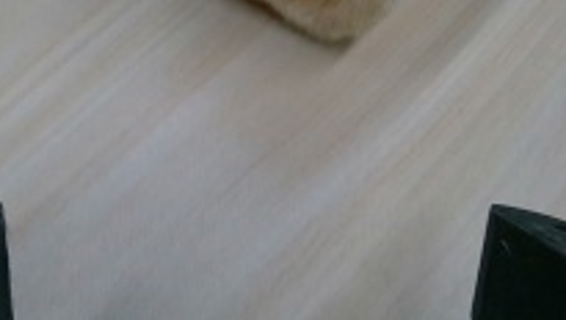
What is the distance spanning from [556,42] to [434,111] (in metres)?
0.044

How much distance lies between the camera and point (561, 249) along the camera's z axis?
0.275ft

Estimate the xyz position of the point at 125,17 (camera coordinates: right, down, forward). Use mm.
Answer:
(-43, -39, 162)

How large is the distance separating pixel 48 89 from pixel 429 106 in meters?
0.096

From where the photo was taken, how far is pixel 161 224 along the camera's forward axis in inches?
5.11

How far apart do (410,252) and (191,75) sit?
0.068 m

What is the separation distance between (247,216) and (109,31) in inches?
2.59

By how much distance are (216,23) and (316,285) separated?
0.255 feet

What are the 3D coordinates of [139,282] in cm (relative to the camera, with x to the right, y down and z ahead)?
(-3.0, 2.6, 12.2)

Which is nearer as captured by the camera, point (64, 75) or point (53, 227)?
point (53, 227)

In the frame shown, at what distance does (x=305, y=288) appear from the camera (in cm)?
12.7

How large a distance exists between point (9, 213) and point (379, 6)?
0.097m

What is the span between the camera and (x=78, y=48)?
0.154 metres

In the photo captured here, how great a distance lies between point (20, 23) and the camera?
15.6cm

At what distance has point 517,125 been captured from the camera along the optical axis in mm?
158

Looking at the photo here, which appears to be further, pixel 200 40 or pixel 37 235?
pixel 200 40

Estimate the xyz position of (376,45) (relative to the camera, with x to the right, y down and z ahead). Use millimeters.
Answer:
(24, -30, 167)

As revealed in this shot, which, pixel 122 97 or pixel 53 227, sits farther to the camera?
pixel 122 97

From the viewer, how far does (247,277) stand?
12.6 cm

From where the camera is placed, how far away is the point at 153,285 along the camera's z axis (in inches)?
4.80

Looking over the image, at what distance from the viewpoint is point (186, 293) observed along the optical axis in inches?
4.80
